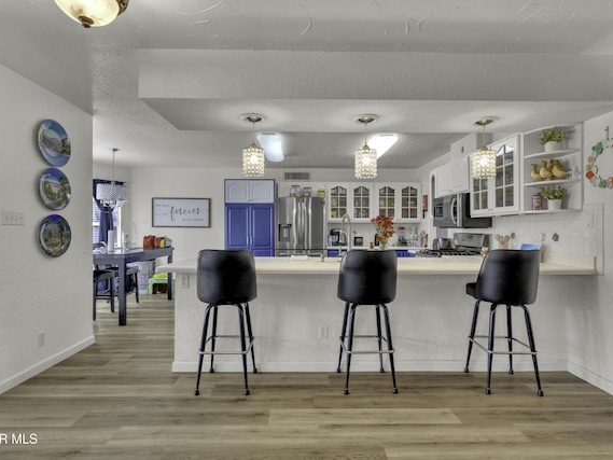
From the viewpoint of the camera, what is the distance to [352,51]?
90.2 inches

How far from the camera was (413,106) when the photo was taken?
242 cm

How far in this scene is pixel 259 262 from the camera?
10.1 feet

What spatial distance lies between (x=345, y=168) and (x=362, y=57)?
413 cm

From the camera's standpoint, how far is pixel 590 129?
266 cm

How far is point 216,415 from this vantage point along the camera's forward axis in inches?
87.4

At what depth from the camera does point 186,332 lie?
2881mm

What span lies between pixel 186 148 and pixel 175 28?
10.3 feet

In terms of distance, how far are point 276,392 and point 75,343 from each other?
2068mm

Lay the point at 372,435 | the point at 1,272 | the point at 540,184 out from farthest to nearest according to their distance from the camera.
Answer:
1. the point at 540,184
2. the point at 1,272
3. the point at 372,435

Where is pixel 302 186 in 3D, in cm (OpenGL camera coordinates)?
(-7, 74, -614)

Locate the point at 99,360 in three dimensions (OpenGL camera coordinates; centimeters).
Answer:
(-179, -113, -312)

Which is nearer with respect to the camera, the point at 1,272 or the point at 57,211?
the point at 1,272

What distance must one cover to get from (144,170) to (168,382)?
4879mm

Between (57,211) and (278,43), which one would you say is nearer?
(278,43)

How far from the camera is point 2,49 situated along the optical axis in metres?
2.25

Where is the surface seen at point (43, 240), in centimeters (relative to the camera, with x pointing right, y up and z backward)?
(-209, -9, -287)

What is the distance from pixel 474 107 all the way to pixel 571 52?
0.64 metres

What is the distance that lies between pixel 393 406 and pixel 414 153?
12.5ft

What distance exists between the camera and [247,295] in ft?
8.10

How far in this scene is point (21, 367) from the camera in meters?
2.67

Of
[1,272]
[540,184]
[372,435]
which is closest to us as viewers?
[372,435]

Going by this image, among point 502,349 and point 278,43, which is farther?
point 502,349
